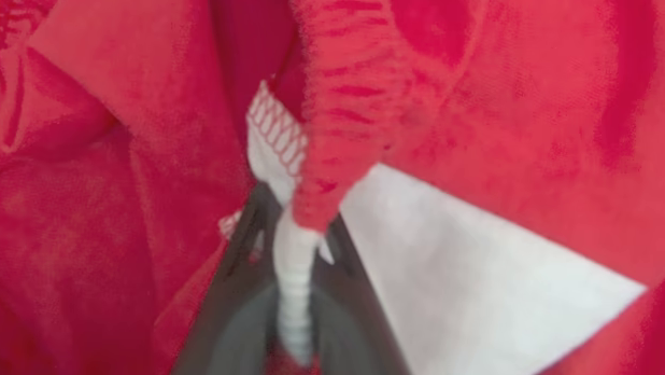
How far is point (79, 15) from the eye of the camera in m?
0.097

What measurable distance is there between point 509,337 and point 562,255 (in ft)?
0.060

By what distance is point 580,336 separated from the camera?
0.106m

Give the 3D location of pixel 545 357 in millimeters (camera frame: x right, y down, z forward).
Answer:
(40, 32, 106)

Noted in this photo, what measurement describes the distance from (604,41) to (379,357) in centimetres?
7.4

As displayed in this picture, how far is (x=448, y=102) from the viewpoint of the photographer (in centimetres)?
9.8

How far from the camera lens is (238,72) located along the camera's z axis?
0.379 ft

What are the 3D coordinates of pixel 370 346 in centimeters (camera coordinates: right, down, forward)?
(0.5, 2.1, 7.1)

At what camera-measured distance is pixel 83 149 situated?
0.112 m

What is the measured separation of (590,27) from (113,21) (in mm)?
90

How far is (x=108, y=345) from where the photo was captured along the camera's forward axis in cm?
11.3

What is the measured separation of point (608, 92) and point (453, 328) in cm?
5.3

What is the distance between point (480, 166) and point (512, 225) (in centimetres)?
1.2

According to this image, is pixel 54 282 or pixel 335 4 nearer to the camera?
pixel 335 4

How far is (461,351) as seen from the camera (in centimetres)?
10.2

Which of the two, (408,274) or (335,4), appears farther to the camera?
(408,274)

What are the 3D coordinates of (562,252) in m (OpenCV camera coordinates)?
(0.042, 0.012, 0.103)

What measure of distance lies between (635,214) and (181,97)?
0.089 metres

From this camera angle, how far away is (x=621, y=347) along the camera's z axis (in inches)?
4.58

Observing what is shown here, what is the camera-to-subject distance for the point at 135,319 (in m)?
0.114
